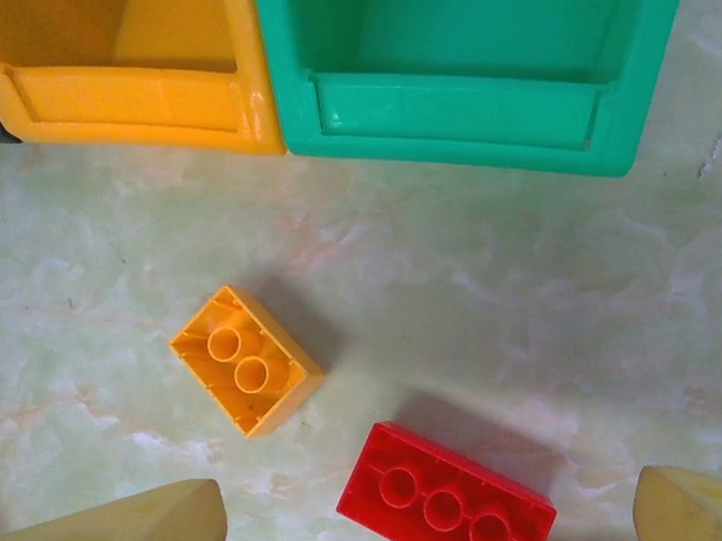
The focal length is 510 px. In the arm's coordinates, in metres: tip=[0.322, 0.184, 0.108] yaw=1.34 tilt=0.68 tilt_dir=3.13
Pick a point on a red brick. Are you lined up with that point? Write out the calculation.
Red brick: pixel (446, 506)
Spot straight below the gripper: (468, 459)
Gap right in the picture: about -0.008 m
Gap up in the picture: about -0.014 m
Picture right, in the arm's axes = (cos(yaw), sin(yaw)) = (cos(1.34), sin(1.34)) = (0.229, 0.973)
Picture up, in the arm's axes = (-sin(yaw), cos(yaw)) = (-0.973, 0.229)
Move = gap right * picture right + gap up * picture up = -0.008 * (0.229, 0.973) + (-0.014) * (-0.973, 0.229) = (0.012, -0.011) m
Target = tip + move = (0.322, 0.184) + (0.012, -0.011) = (0.334, 0.173) m
Distance to move = sqrt(0.012^2 + (-0.011)^2) = 0.016 m
Lined up (within 0.02 m)? 0.016 < 0.02, so yes
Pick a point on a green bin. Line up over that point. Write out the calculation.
Green bin: pixel (467, 105)
Spot straight below the gripper: (468, 459)
Gap right in the picture: about 0.007 m
Gap up in the picture: about 0.111 m
Picture right, in the arm's axes = (cos(yaw), sin(yaw)) = (cos(1.34), sin(1.34)) = (0.229, 0.973)
Picture up, in the arm's axes = (-sin(yaw), cos(yaw)) = (-0.973, 0.229)
Move = gap right * picture right + gap up * picture up = 0.007 * (0.229, 0.973) + 0.111 * (-0.973, 0.229) = (-0.106, 0.032) m
Target = tip + move = (0.322, 0.184) + (-0.106, 0.032) = (0.216, 0.216) m
Distance to move = sqrt((-0.106)^2 + 0.032^2) = 0.111 m
Lined up before moving (within 0.02 m)? 0.111 >= 0.02, so no
